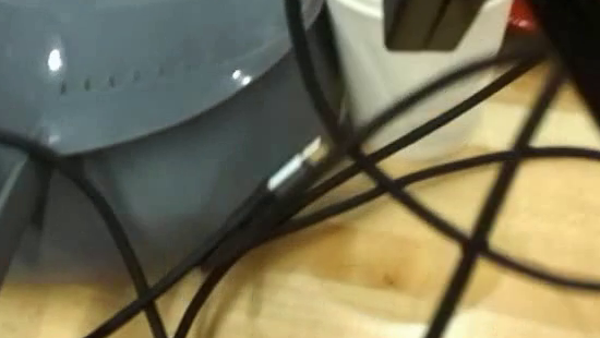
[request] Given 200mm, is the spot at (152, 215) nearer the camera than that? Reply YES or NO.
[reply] NO
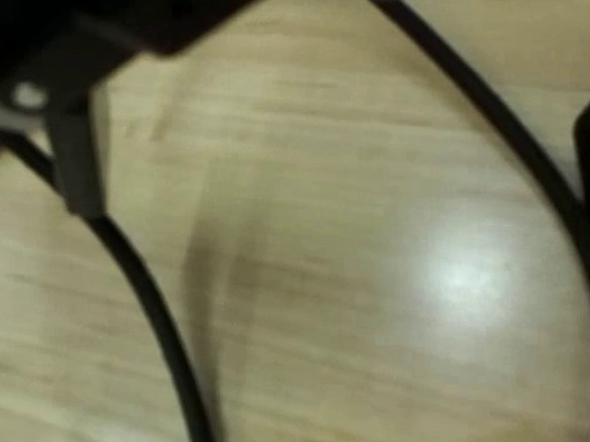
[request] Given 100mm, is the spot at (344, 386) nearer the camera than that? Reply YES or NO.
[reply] NO
